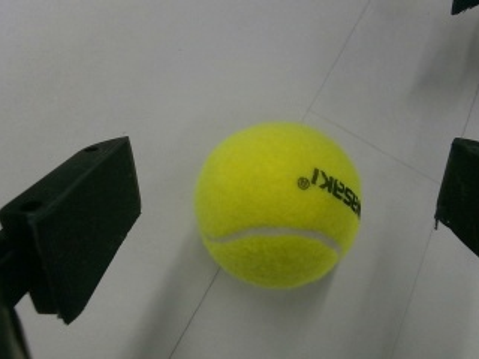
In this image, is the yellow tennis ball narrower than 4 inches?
Yes
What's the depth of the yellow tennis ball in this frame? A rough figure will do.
Somewhere near 4 inches.
